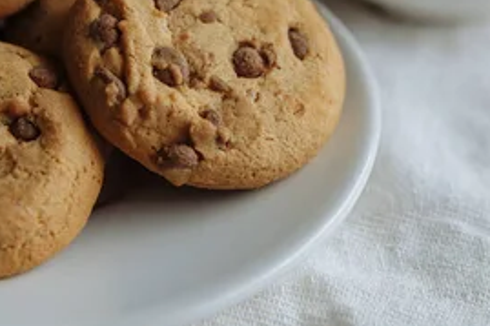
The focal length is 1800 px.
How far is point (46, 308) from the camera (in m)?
0.343
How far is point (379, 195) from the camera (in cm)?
40.4
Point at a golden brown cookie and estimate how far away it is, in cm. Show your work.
Location: (206, 66)
Edge pixels: (71, 11), (334, 124)
Span in pixels = √((334 - 71)² + (124 - 11)²) = 286 px
Actual span ≈ 6.0 cm
Distance from the camera = focal length × actual span / span in pixels = 1800 × 6.0 / 286 = 37.8 cm
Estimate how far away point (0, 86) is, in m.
0.368
